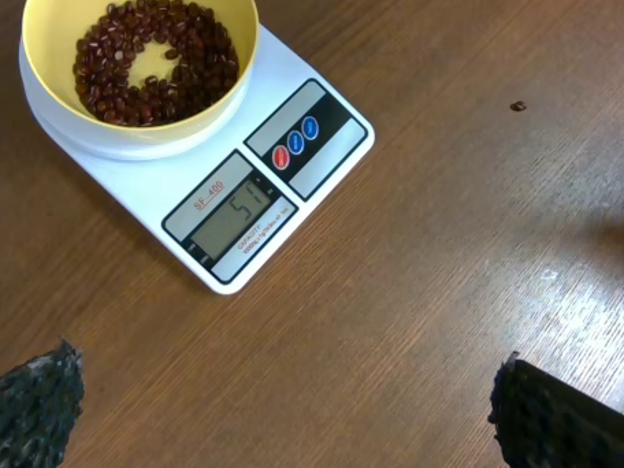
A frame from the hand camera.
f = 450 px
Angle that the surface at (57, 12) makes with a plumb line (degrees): 13
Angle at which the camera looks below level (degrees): 76
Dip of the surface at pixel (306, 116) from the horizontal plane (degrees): 6
